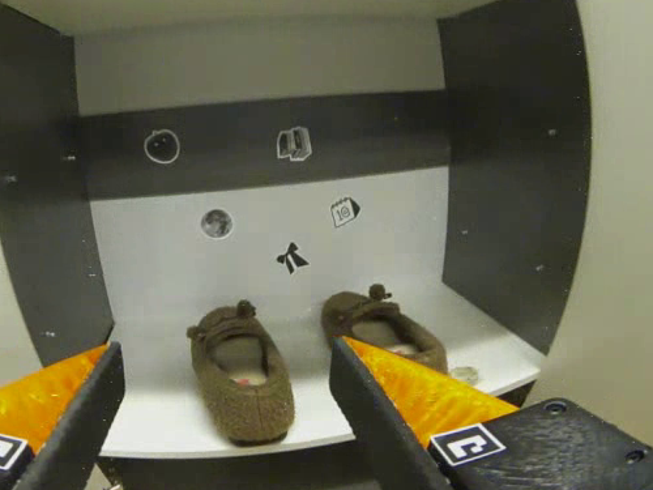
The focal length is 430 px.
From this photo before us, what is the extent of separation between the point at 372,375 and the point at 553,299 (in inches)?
13.10

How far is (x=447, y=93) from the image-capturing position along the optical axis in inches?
20.27

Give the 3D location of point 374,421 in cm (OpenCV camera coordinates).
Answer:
(1.7, 6.2, 11.8)

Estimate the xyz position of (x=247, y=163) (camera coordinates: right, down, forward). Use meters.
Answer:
(-0.095, -0.110, 0.487)

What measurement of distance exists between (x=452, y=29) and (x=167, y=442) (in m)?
0.60

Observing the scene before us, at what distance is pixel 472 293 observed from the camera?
1.785ft

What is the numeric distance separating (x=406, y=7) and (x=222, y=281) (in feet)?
1.48

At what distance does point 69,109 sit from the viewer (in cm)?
36.7

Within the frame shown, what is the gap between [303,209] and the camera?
529 millimetres

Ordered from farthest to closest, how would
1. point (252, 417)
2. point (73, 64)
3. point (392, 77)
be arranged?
point (392, 77) → point (73, 64) → point (252, 417)

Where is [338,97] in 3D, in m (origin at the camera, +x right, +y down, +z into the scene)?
(0.021, -0.206, 0.492)

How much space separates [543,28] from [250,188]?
392mm

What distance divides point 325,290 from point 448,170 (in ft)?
0.83

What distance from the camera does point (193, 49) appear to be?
0.42 metres

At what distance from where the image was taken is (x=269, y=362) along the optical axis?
34.5 cm

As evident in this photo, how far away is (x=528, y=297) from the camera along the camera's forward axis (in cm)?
42.7

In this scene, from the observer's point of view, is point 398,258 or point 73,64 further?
point 398,258

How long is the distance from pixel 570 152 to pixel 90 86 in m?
0.52

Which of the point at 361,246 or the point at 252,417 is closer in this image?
the point at 252,417

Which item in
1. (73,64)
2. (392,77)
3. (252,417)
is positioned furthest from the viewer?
(392,77)

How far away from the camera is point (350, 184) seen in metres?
0.54

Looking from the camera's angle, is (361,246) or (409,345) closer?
(409,345)

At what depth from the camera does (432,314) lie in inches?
21.43
